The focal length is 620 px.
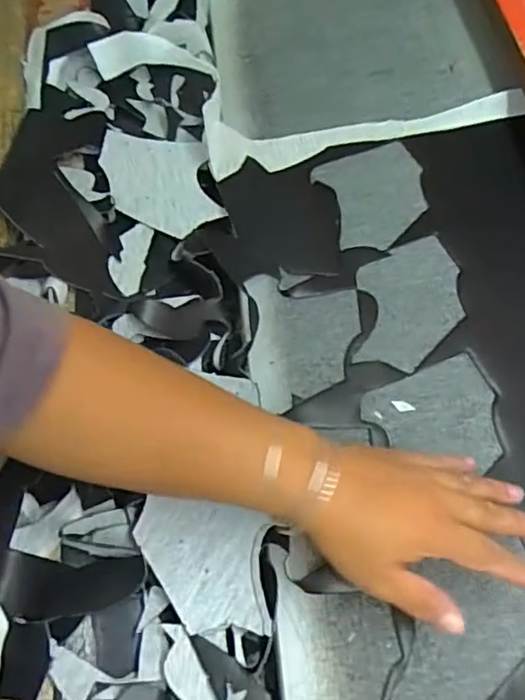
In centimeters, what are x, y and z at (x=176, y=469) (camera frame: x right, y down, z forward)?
(-5.0, 6.9, 36.3)

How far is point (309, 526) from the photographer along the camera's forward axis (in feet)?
1.210

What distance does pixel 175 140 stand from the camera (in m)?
0.608

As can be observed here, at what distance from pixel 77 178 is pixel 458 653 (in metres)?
0.493

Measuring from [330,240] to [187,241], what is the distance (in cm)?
12.9

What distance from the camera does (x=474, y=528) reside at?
392 millimetres

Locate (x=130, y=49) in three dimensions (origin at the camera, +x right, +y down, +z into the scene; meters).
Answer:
(-0.129, -0.294, 0.599)

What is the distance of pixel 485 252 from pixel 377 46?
0.285 m

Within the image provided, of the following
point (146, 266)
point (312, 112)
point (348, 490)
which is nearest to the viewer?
point (348, 490)

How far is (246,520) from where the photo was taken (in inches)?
17.20

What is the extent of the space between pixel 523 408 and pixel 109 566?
336 mm

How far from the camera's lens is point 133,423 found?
34.9 centimetres

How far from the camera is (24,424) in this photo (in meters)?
0.337

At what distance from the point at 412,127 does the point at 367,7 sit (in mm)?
184

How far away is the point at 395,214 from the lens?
0.573 m

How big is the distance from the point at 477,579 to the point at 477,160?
40.4cm

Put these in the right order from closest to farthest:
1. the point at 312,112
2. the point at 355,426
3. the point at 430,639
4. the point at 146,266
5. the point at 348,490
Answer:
the point at 348,490 → the point at 430,639 → the point at 355,426 → the point at 146,266 → the point at 312,112

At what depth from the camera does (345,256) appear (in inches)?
21.67

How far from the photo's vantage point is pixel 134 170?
0.583 m

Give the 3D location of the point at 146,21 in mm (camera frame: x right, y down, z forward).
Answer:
(-129, -365, 679)

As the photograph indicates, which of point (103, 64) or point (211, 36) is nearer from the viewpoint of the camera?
point (103, 64)

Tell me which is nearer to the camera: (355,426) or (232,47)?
(355,426)
